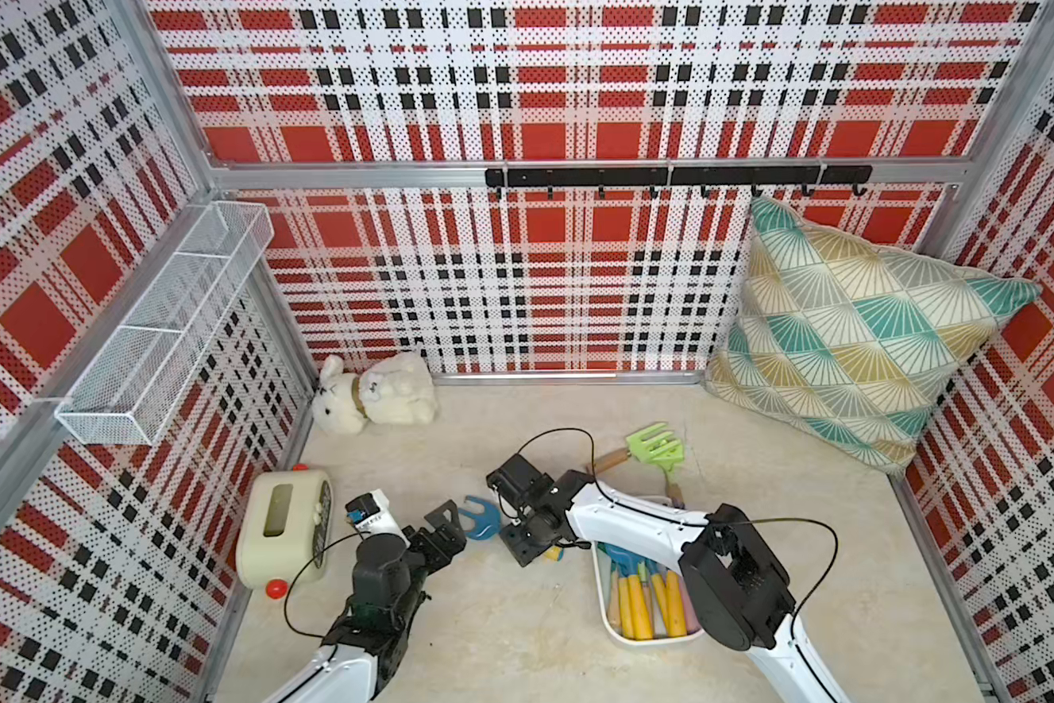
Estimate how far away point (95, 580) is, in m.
0.71
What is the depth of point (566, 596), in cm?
93.1
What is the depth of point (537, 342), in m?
1.24
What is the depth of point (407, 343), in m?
1.24
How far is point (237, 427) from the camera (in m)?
1.02
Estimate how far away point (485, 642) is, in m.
0.89
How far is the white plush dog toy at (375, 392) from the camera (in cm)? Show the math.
Edge pixels: (312, 395), (438, 390)
Real size ≈ 23.3 cm
Size in the image = sqrt((438 - 312)^2 + (395 - 390)^2) = 126 px
Focal length ≈ 580 px
Distance = focal length * real size / size in the image = 580 * 23.3 / 126 = 107.3 cm
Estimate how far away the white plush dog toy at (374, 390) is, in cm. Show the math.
Edge pixels: (373, 358), (376, 423)
Real size ≈ 12.6 cm
Size in the image = sqrt((376 - 373)^2 + (423 - 358)^2) = 65 px
Distance = focal length * real size / size in the image = 580 * 12.6 / 65 = 112.4 cm
